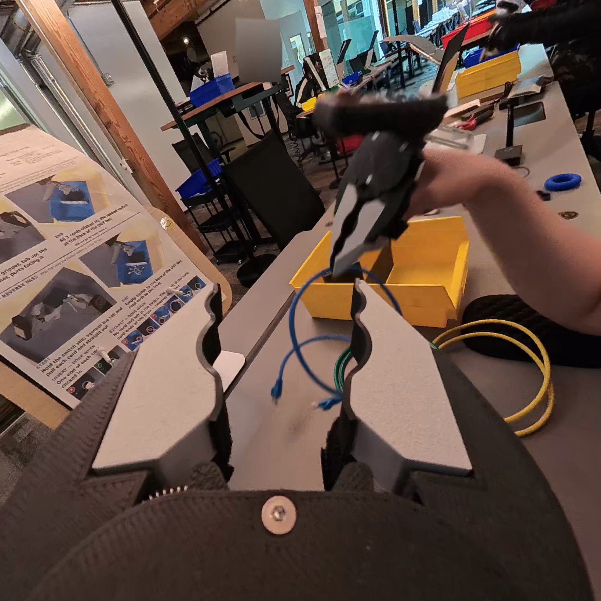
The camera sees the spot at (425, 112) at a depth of 10.4 in.
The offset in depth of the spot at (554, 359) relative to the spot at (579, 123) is -79.1 in.
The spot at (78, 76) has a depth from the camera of 90.9 in.
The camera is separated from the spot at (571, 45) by 60.7 in.
